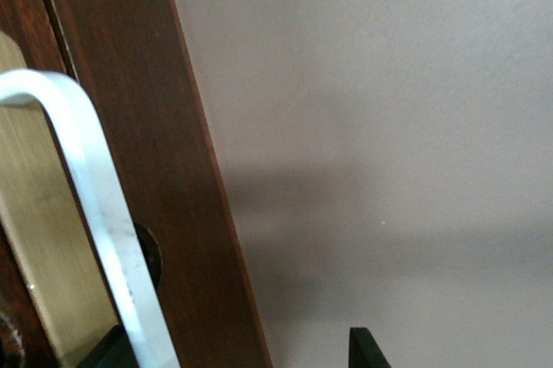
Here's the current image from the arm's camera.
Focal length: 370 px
The white handle is how far from the camera (mm)? No need to be exact. 110 mm.
In the end effector frame, what up/down move lines me up with the white handle (mm)? No need to be exact. 98 mm up.
side-to-side offset of the white handle from fingertips
Measure in mm. No need to be exact. 49 mm left.
